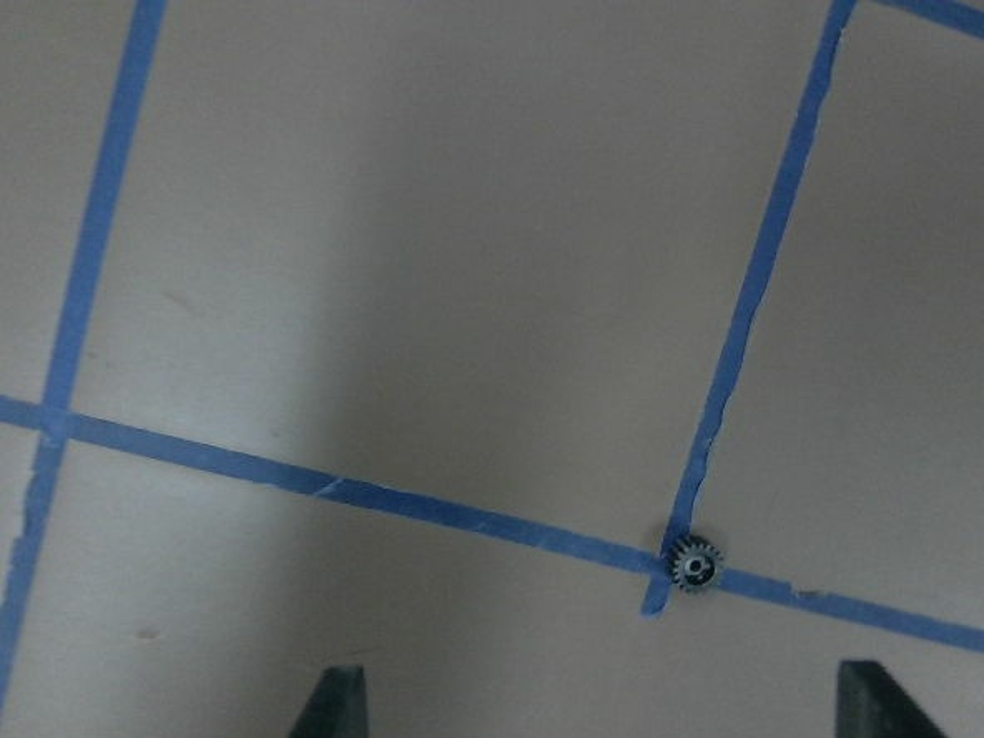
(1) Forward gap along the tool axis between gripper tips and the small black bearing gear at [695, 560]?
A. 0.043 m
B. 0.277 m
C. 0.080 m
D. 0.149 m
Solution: D
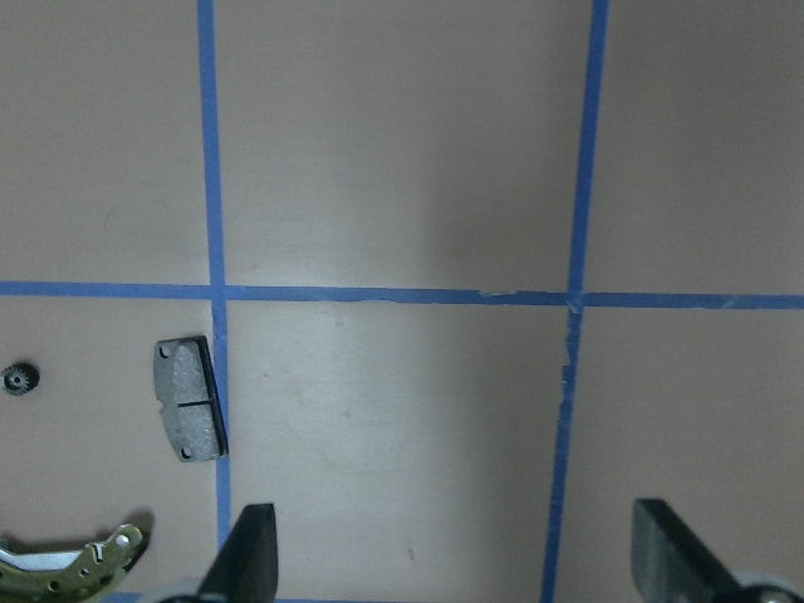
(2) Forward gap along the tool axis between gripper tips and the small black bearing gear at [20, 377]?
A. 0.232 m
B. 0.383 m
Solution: A
